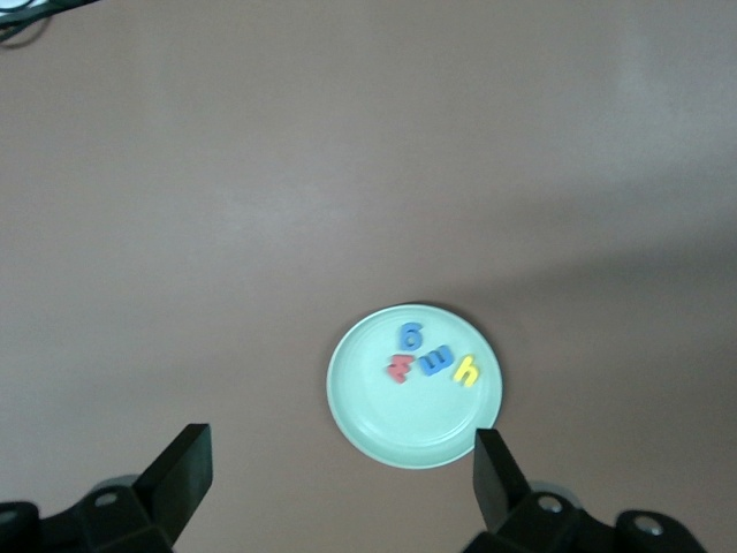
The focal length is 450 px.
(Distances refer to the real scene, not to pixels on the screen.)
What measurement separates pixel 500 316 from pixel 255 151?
13.55 inches

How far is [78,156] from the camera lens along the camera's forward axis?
54.8 cm

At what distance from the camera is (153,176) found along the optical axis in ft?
1.773

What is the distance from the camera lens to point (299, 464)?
0.576 meters

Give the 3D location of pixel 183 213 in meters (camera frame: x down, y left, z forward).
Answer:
(-0.082, 0.230, 0.543)

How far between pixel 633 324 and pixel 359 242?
1.066 feet

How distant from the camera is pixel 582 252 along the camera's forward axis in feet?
1.626

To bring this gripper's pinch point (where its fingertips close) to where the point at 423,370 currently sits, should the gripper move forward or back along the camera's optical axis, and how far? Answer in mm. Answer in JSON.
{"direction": "forward", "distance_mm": 363}

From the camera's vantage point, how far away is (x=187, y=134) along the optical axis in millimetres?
527

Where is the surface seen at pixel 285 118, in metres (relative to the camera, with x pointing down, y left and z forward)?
(-0.187, 0.100, 0.511)

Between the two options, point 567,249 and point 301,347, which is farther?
point 301,347

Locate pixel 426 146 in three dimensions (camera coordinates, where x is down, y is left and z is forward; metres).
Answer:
(-0.150, -0.061, 0.498)

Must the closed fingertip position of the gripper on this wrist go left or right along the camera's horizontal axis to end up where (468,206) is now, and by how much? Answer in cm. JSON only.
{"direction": "right", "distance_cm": 11.9}

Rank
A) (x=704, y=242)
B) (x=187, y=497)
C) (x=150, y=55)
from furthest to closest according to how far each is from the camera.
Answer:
(x=150, y=55), (x=704, y=242), (x=187, y=497)

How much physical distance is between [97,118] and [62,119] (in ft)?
0.151

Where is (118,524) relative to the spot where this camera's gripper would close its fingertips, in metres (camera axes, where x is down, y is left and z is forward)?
(-0.010, 0.044, -0.070)

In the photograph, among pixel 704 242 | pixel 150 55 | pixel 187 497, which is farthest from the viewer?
pixel 150 55

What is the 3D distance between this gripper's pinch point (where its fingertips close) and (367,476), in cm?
44.5

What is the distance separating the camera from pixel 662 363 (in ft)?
1.652

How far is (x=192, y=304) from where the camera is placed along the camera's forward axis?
22.03 inches

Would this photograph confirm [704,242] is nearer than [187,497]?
No

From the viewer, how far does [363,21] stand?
48.6 cm

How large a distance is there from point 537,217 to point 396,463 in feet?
1.086

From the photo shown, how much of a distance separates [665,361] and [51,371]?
773 mm

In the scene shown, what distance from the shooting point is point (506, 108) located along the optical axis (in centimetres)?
48.2

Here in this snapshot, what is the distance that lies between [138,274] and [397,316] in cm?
33.1

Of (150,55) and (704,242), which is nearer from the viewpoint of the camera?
(704,242)
